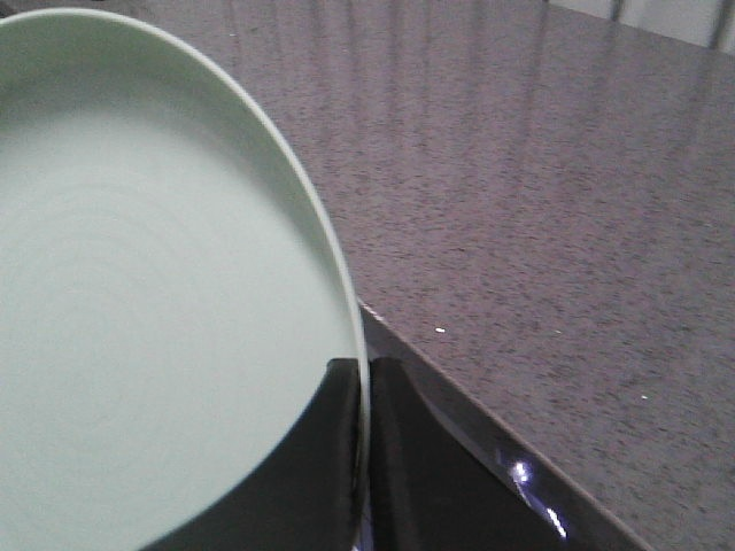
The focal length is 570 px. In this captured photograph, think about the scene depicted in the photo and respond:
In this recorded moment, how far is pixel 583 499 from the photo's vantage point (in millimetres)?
281

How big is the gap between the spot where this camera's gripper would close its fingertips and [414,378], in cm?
23.8

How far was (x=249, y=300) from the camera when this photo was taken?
14.9cm

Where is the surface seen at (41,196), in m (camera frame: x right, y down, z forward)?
(-0.094, -0.018, 0.165)

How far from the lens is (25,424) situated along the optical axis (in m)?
0.16

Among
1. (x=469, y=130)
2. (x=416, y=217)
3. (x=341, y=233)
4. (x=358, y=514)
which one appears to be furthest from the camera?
(x=469, y=130)

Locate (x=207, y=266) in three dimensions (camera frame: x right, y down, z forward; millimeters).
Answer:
(-43, 2, 153)

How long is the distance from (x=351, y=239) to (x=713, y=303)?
0.24 m

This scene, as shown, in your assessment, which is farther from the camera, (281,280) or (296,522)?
(281,280)

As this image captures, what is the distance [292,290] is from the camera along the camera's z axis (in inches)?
5.78

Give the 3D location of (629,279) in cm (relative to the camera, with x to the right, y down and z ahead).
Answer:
(18.0, 1.5, 39.0)

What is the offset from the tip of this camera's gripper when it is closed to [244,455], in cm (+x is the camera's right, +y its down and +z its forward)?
(-3.1, 2.0, 2.4)

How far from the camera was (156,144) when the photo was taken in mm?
158

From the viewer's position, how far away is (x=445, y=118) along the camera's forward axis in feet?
1.83

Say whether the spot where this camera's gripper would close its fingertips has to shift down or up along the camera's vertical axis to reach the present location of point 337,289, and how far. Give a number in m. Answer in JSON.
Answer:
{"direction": "up", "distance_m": 0.022}

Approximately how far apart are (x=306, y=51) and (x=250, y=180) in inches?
22.97

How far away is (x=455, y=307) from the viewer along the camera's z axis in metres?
0.38

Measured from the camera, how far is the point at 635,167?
481mm

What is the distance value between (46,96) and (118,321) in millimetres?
68

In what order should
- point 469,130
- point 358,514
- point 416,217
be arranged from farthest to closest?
point 469,130 → point 416,217 → point 358,514

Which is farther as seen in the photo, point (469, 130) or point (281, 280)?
point (469, 130)

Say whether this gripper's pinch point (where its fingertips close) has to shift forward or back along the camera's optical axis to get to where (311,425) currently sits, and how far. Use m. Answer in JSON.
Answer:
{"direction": "back", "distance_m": 0.033}

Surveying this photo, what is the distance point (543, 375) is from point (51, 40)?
292 millimetres

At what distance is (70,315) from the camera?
0.529 ft

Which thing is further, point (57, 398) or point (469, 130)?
point (469, 130)

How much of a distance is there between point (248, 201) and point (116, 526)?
0.298 feet

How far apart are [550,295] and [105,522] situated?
11.98 inches
